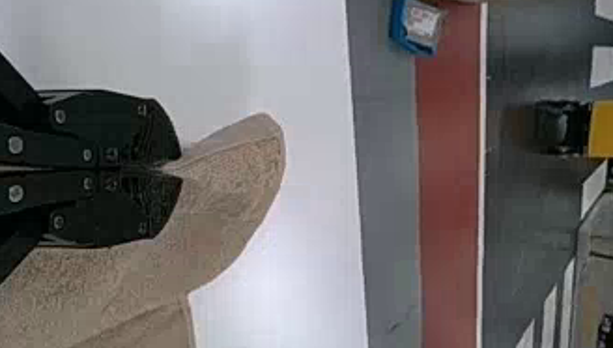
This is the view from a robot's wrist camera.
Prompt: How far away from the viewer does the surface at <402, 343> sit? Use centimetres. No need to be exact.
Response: 230 centimetres

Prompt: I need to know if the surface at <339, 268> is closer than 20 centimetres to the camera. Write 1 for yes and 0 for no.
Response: 0

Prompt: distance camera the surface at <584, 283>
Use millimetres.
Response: 5933 millimetres

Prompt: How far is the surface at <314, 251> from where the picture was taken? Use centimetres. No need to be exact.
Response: 46 centimetres

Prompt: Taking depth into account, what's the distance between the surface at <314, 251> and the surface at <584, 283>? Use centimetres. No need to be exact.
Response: 705 centimetres

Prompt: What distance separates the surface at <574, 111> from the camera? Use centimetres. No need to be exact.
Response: 400 centimetres

